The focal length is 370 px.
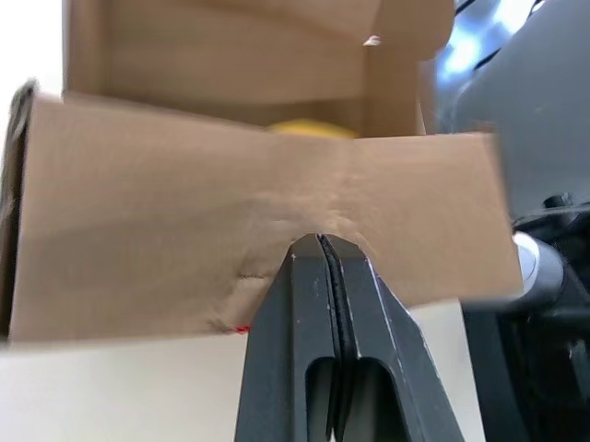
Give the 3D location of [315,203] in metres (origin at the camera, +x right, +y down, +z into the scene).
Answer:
(0.006, -0.006, 0.110)

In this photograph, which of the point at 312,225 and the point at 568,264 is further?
the point at 568,264

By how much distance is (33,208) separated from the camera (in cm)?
8.6

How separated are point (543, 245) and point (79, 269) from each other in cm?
44.1

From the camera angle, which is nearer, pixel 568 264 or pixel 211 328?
pixel 211 328

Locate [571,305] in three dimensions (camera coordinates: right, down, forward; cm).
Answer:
(26.5, 8.0, 34.5)

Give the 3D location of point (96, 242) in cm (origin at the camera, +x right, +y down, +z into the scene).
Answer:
(-4.9, 0.5, 9.0)

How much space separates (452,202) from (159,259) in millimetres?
92

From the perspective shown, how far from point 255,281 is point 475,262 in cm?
7.2

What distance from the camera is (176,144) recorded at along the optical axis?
3.95 inches

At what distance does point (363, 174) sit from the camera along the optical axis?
117mm

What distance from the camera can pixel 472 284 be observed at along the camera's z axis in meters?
0.116

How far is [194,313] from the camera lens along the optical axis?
92 mm

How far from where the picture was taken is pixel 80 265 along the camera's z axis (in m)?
0.088

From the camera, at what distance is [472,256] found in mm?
118

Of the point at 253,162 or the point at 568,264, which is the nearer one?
the point at 253,162

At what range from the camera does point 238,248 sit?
3.91 inches

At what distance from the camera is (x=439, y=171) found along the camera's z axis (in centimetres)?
12.3

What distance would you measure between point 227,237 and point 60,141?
4.8 centimetres

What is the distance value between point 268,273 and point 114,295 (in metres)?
0.039

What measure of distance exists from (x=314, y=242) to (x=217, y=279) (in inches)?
1.08
